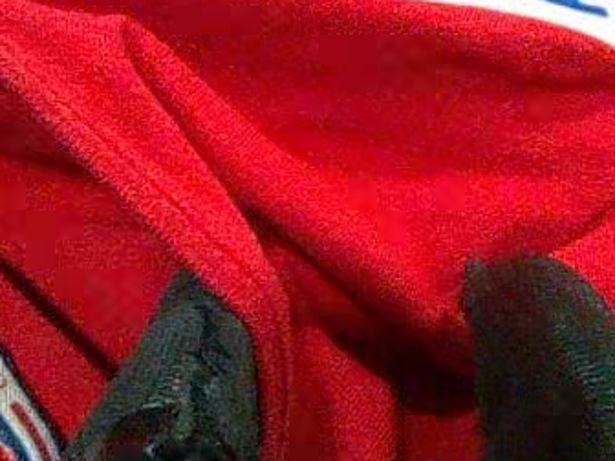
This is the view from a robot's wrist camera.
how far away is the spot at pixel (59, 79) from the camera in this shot around 3.5 inches
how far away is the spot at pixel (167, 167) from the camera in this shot around 3.5 inches
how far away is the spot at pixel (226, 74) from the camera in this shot around 4.5 inches
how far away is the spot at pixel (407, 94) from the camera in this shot around 4.5 inches
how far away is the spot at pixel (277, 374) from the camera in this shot around 3.4 inches
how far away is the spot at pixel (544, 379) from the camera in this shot around 2.9 inches
